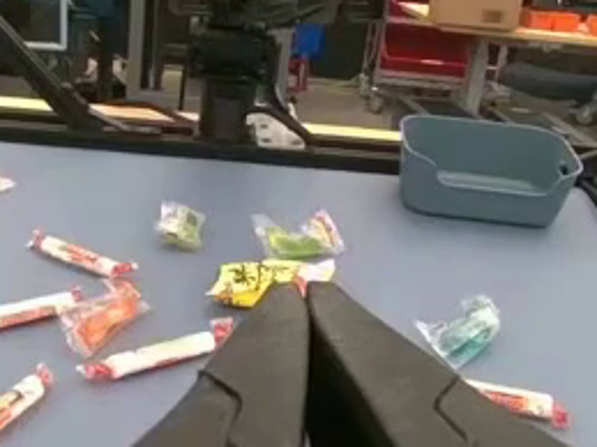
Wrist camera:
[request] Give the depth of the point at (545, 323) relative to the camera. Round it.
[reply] 51 centimeters
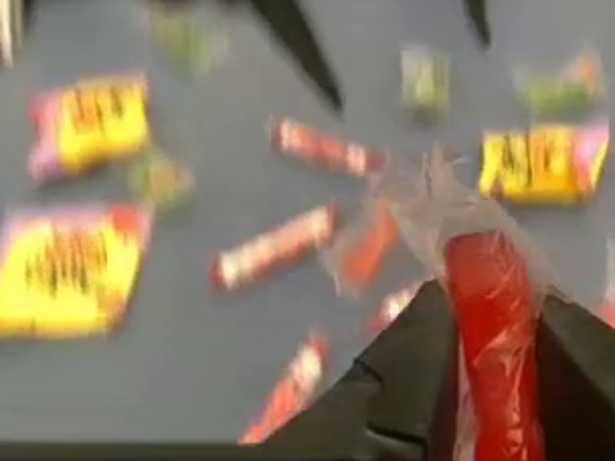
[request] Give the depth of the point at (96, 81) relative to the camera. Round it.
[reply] 50 centimeters
